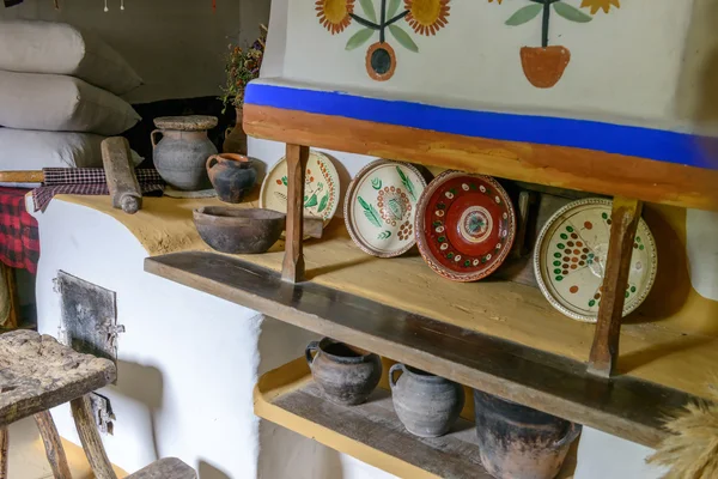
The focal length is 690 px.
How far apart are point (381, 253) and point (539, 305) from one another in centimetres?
44

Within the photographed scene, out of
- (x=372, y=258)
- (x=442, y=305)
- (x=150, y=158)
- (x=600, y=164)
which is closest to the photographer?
(x=600, y=164)

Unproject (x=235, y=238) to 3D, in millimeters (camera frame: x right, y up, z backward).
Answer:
(-308, 1, -1717)

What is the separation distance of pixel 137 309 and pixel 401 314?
860 mm

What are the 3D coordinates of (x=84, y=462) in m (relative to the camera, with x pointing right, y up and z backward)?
(-0.87, -0.70, -2.18)

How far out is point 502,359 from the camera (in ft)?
4.19

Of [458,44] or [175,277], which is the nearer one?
[458,44]

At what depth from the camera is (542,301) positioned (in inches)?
59.6

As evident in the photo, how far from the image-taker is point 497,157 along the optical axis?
1243mm

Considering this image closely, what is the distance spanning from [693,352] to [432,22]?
80 cm

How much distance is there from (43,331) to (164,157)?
0.70 m

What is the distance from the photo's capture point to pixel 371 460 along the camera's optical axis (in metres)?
1.53

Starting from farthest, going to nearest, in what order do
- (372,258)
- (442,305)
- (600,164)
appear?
(372,258) → (442,305) → (600,164)

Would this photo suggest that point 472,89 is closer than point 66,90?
Yes

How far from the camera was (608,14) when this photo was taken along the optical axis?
110cm

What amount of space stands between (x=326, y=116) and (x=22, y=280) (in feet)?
6.39

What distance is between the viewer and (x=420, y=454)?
1.51 meters

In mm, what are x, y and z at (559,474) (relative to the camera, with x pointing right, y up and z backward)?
(414, -486, -1426)

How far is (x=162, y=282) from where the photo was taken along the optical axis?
6.06 feet

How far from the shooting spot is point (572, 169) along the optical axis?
45.8 inches

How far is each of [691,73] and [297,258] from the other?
90 centimetres

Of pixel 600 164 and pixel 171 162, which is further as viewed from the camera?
pixel 171 162

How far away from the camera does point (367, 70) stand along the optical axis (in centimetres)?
140
